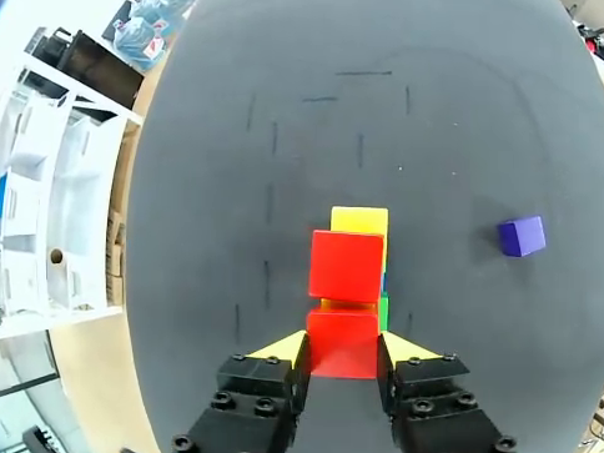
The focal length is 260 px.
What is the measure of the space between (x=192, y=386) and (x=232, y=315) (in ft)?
0.402

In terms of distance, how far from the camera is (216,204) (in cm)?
26.1

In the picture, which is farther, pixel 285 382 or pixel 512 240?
pixel 512 240

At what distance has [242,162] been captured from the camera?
257 mm

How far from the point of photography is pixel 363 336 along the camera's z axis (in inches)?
3.89

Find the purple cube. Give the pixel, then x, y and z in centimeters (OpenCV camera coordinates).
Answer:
(522,236), at (17.6, 0.7, 15.7)

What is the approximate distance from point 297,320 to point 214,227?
12.3 cm

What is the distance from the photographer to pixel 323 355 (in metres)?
0.101

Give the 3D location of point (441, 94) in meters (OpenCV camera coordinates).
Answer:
(0.133, -0.135, 0.212)

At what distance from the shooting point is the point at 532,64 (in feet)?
0.596

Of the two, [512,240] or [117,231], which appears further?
[117,231]

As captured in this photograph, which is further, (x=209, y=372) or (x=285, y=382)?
(x=209, y=372)

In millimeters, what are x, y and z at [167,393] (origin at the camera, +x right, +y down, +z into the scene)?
(-190, 216, 266)

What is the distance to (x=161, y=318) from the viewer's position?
0.891 ft

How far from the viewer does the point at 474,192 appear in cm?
19.8

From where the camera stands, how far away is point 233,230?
253mm

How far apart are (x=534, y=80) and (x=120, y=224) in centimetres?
165.2

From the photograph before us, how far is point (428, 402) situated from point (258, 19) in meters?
0.419
